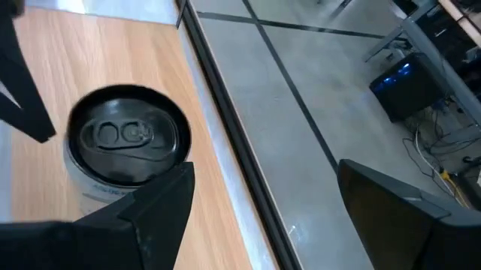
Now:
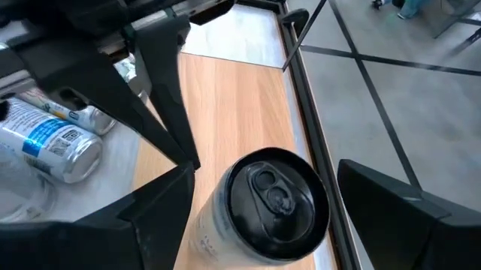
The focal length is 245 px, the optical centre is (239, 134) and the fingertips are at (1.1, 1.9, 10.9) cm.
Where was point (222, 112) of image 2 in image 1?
[114, 74]
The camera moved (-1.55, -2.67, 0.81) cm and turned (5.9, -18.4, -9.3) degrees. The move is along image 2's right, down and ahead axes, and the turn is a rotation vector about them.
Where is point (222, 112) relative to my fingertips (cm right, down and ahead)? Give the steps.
Match in image 1: (114, 74)
Lens distortion: small
With the camera's turn undone = (114, 74) rotated by (-5.9, 18.4, 9.3) degrees = (211, 93)
Parallax in y = 93 - 112 = -19 px
Pixels from centre = 93 - 134 = -41 px
Depth = (focal length · move down - pixels from centre · move ahead) / parallax = (245 · (-2.67) - (-41) · 0.81) / (-19) = (-654.15 - (-33.21)) / (-19) = -620.94 / (-19) = 32.7 cm
Right of the camera = (x - centre x) · depth / focal length = (222 - 239) · 32.7 / 245 = -2.3 cm
Down from the camera = (y - centre y) · depth / focal length = (112 - 134) · 32.7 / 245 = -2.9 cm
From the fingertips = (right, down, depth) - fingertips = (-2.3, -2.9, 32.7) - (1.1, 1.9, 10.9) = (-3.4, -4.8, 21.8) cm
Is that point where the fingertips would close? no
